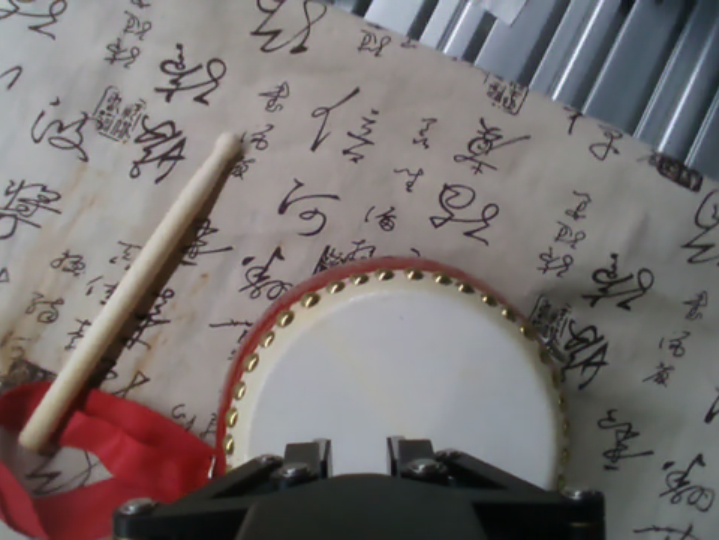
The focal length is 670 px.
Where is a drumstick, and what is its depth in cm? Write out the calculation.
Location: (205, 182)
Edges: (26, 446), (235, 137)
Span in the image = √((235 - 26)² + (446 - 137)²) = 373 px
Real span ≈ 22.6 cm
Depth = focal length · real span / span in the image = 670 · 22.6 / 373 = 40.6 cm
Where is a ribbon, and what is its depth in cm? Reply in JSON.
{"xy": [159, 459], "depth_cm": 39.9}
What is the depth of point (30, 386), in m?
0.410
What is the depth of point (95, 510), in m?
0.405
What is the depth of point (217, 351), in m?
0.425
